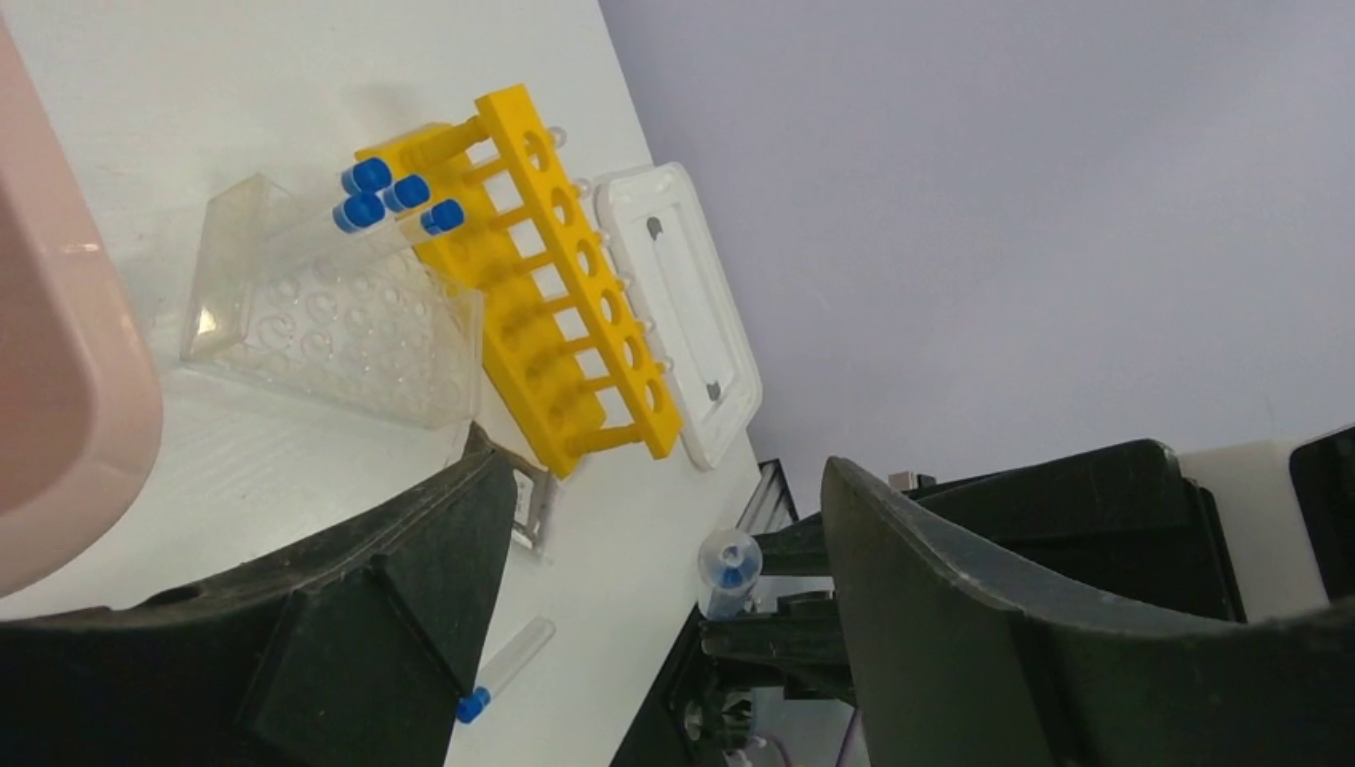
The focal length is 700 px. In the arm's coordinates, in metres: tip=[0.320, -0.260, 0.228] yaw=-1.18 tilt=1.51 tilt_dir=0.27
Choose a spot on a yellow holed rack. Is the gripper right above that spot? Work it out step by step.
Yellow holed rack: pixel (534, 368)
Going straight down, the gripper lands at: (121, 590)
Offset right in the picture ≈ 0.171 m
Offset up in the picture ≈ 0.187 m
Picture right, in the arm's axes = (cos(yaw), sin(yaw)) = (cos(-1.18), sin(-1.18)) = (0.381, -0.925)
Picture up, in the arm's axes = (-sin(yaw), cos(yaw)) = (0.925, 0.381)
Move = offset right × picture right + offset up × picture up = 0.171 × (0.381, -0.925) + 0.187 × (0.925, 0.381) = (0.238, -0.087) m
New position = tip + move = (0.320, -0.260) + (0.238, -0.087) = (0.558, -0.347) m
Length of the move = √(0.238² + (-0.087)²) = 0.253 m
Lined up (within 0.02 m)? 0.253 ≥ 0.02, so no
